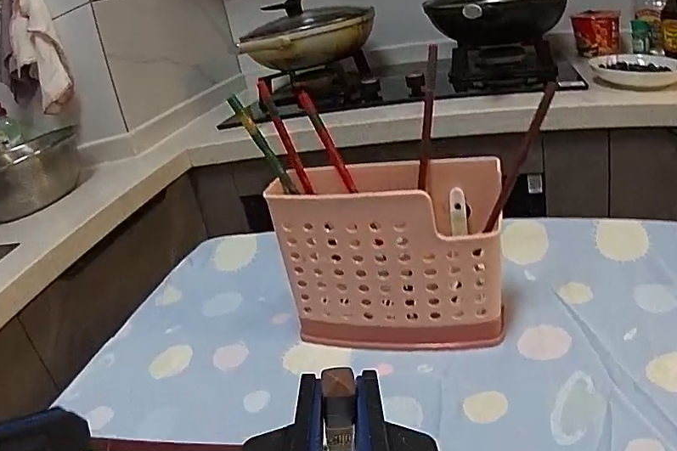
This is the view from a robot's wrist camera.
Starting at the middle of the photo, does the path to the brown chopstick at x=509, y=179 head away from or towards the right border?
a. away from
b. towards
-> b.
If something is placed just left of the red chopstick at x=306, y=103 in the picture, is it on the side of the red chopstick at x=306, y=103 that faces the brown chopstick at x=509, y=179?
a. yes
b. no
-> b.
